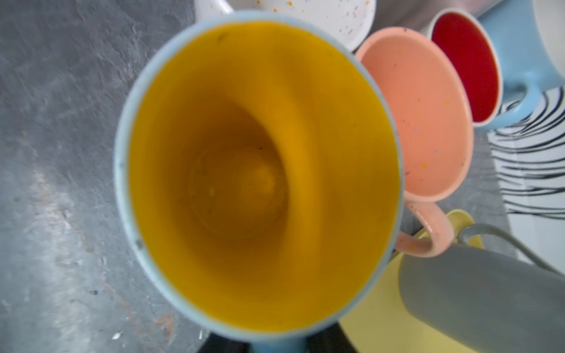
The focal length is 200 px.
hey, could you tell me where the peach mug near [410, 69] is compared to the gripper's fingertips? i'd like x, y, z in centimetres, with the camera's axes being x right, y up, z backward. (8.5, 11.3, -2.8)
